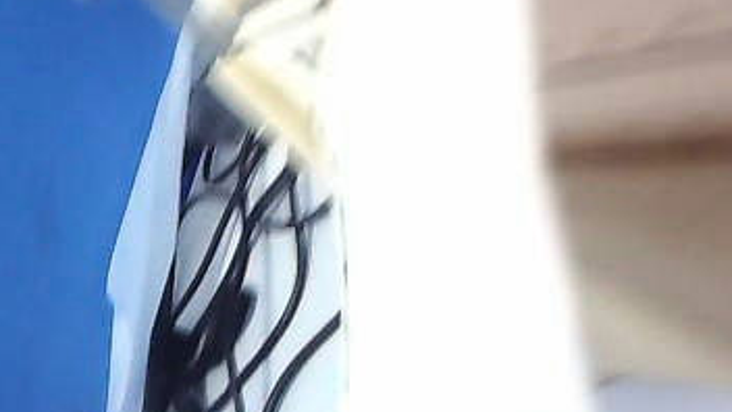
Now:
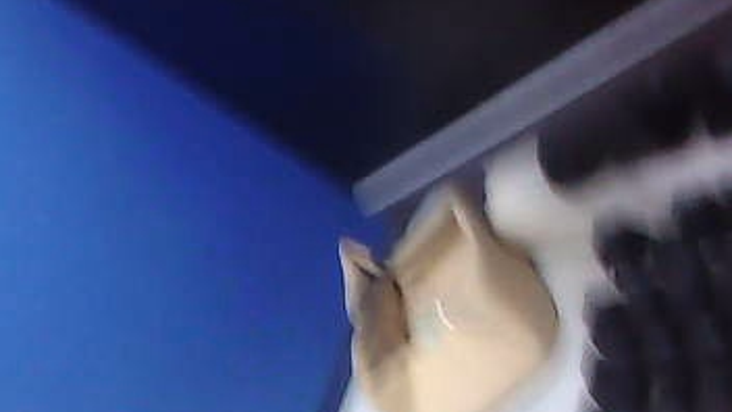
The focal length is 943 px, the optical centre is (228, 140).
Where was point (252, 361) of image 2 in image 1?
out of view
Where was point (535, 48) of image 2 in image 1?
out of view
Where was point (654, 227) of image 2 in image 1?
out of view
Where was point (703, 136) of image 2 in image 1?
out of view
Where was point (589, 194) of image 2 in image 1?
out of view
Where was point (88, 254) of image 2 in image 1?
out of view
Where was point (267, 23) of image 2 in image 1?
out of view
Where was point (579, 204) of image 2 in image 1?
out of view
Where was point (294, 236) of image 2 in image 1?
out of view
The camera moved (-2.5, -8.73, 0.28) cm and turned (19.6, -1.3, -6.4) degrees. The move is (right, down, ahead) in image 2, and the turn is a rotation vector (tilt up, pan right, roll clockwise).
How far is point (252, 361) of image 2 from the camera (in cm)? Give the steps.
Match in image 1: out of view, so can't triangulate
Estimated depth ≈ 54.6 cm
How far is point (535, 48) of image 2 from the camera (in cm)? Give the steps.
Match in image 1: out of view, so can't triangulate
Estimated depth ≈ 23.9 cm
